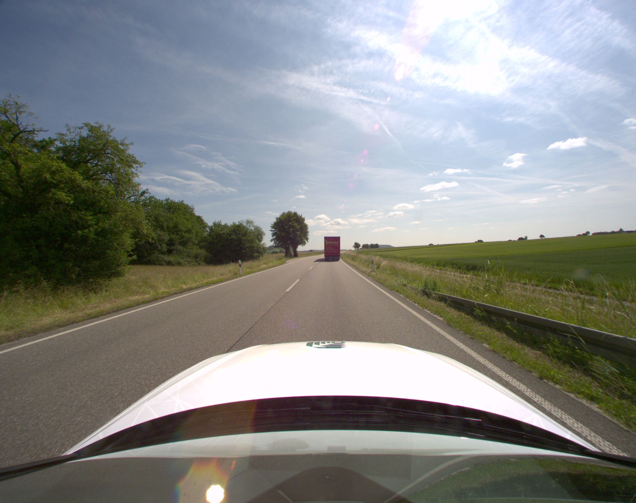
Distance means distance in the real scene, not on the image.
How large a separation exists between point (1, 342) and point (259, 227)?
2930 inches

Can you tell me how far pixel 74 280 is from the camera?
1109 centimetres

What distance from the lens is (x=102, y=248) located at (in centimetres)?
1273

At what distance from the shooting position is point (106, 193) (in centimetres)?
1407

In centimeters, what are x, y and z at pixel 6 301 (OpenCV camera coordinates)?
(-1005, 159, 793)

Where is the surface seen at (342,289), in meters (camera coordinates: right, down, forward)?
(1.01, 1.54, 9.80)

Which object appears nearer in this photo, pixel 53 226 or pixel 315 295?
pixel 315 295

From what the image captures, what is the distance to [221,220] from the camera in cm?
7090

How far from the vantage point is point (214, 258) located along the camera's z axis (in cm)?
6128

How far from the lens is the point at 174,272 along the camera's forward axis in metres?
19.5

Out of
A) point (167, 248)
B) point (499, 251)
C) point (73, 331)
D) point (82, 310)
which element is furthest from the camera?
point (167, 248)

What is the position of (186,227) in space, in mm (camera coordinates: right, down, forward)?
(-34823, -6383, 64318)

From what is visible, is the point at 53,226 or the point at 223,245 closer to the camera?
the point at 53,226

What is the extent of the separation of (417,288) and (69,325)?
31.2 ft

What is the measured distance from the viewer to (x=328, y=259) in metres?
37.7

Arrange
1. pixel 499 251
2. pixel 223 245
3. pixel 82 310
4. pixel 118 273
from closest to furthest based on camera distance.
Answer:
pixel 82 310 → pixel 118 273 → pixel 499 251 → pixel 223 245

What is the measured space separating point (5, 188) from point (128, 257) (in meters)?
5.86

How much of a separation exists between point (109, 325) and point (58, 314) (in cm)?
357

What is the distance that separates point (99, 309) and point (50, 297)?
159 inches

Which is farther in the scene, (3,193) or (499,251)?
(499,251)

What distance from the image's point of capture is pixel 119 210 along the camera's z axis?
506 inches

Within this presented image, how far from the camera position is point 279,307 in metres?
6.68

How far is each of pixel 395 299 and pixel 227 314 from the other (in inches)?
195
